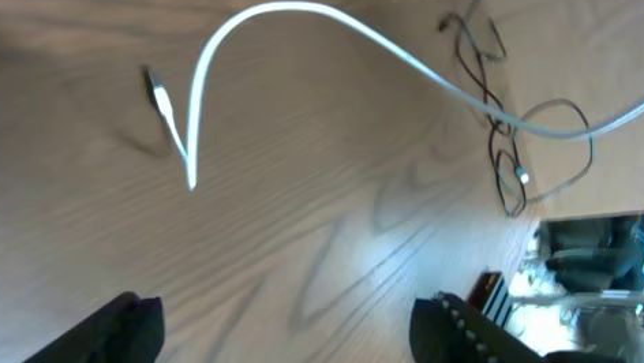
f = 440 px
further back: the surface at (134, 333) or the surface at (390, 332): The surface at (390, 332)
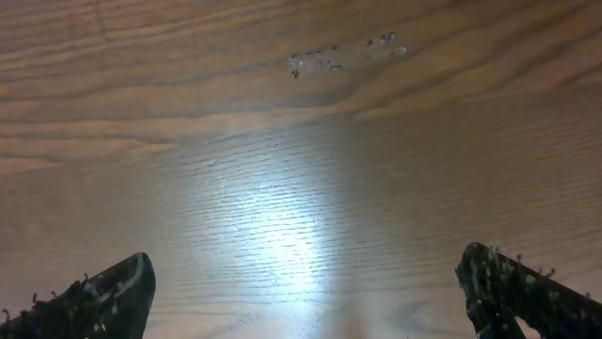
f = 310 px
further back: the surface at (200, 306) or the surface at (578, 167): The surface at (200, 306)
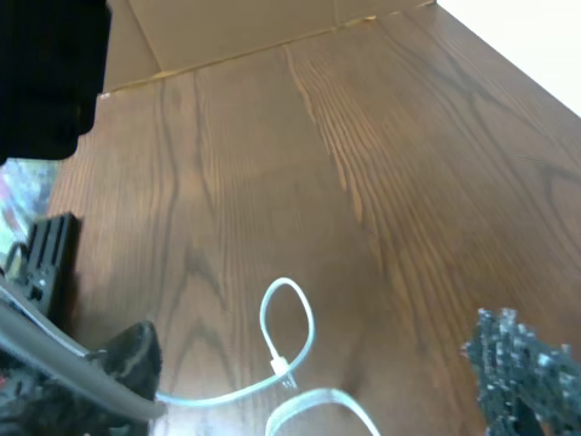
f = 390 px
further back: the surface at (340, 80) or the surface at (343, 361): The surface at (340, 80)
